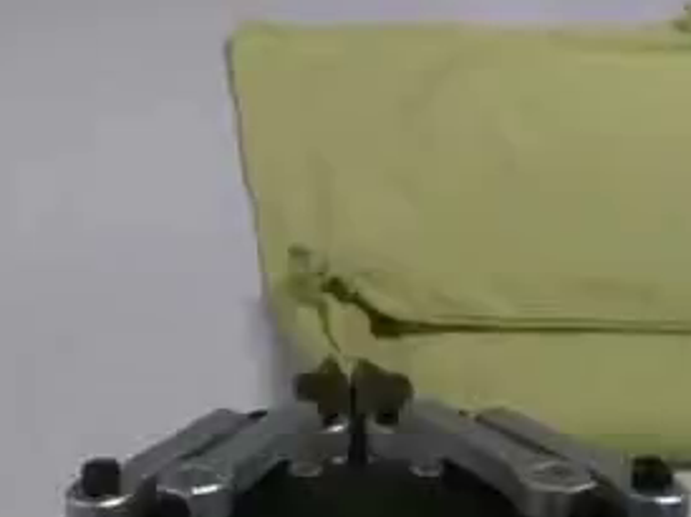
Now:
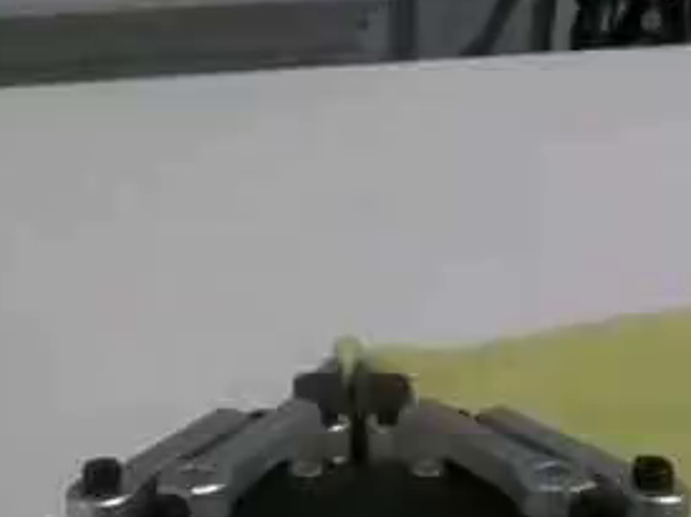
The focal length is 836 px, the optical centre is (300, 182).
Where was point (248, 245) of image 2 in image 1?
[200, 21]
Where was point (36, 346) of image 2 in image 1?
[68, 51]
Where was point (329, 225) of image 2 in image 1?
[253, 15]
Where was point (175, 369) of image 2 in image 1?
[142, 62]
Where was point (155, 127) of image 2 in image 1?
out of view
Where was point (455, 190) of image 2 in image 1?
[341, 5]
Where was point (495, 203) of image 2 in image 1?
[363, 11]
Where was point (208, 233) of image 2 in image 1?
[177, 14]
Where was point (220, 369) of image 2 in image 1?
[167, 63]
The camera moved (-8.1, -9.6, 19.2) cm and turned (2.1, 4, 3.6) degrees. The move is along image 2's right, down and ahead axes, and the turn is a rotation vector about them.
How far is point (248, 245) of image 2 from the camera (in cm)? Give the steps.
Match in image 1: (200, 21)
Lens distortion: small
Corrected for the turn = (200, 21) rotated by (-2.1, -4, -3.6) degrees = (132, 59)
Parallax in y = 59 - 245 = -186 px
Pixels from centre = 59 - 182 = -123 px
Depth = (focal length * move down - pixels from centre * move ahead) / parallax = (836 * (-9.6) - (-123) * 19.2) / (-186) = (-8025.6 - (-2361.6)) / (-186) = -5664 / (-186) = 30.5 cm
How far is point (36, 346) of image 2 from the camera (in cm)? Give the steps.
Match in image 1: (68, 51)
Lens distortion: small
Corrected for the turn = (68, 51) rotated by (-2.1, -4, -3.6) degrees = (-2, 97)
Parallax in y = 97 - 346 = -249 px
Pixels from centre = 97 - 182 = -85 px
Depth = (focal length * move down - pixels from centre * move ahead) / parallax = (836 * (-9.6) - (-85) * 19.2) / (-249) = (-8025.6 - (-1632)) / (-249) = -6393.6 / (-249) = 25.7 cm
